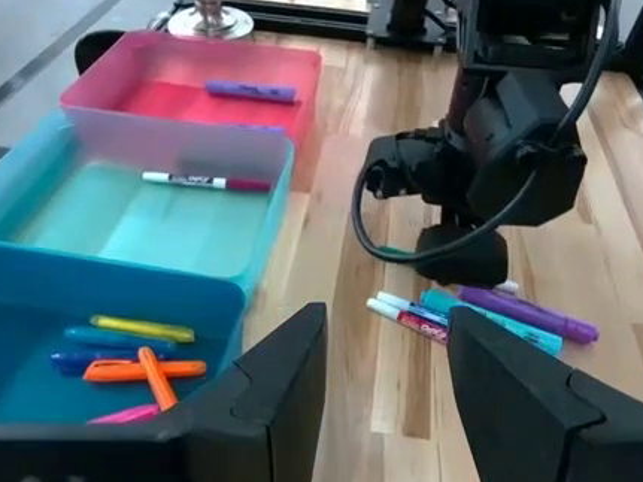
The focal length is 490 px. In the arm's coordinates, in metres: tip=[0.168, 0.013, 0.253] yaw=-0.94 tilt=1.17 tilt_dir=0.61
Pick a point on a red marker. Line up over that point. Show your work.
Red marker: at (237, 184)
Where the gripper would land: below the picture
Error right in the picture ≈ -0.122 m
Error up in the picture ≈ 0.350 m
Picture right, in the arm's axes = (cos(yaw), sin(yaw)) = (cos(-0.94), sin(-0.94)) = (0.590, -0.808)
Picture up, in the arm's axes = (-sin(yaw), cos(yaw)) = (0.808, 0.590)
Move = error right * picture right + error up * picture up = -0.122 * (0.590, -0.808) + 0.350 * (0.808, 0.590) = (0.211, 0.305) m
Target = tip + move = (0.168, 0.013) + (0.211, 0.305) = (0.379, 0.318) m
Distance to move = sqrt(0.211^2 + 0.305^2) = 0.371 m
Lined up before the move (within 0.02 m)? 0.371 >= 0.02, so no
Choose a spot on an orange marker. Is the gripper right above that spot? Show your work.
Orange marker: at (161, 388)
Where the gripper would land: below the picture
Error right in the picture ≈ -0.139 m
Error up in the picture ≈ 0.117 m
Picture right, in the arm's axes = (cos(yaw), sin(yaw)) = (cos(-0.94), sin(-0.94)) = (0.590, -0.808)
Picture up, in the arm's axes = (-sin(yaw), cos(yaw)) = (0.808, 0.590)
Move = error right * picture right + error up * picture up = -0.139 * (0.590, -0.808) + 0.117 * (0.808, 0.590) = (0.013, 0.181) m
Target = tip + move = (0.168, 0.013) + (0.013, 0.181) = (0.181, 0.194) m
Distance to move = sqrt(0.013^2 + 0.181^2) = 0.181 m
Lined up (within 0.02 m)? 0.181 >= 0.02, so no
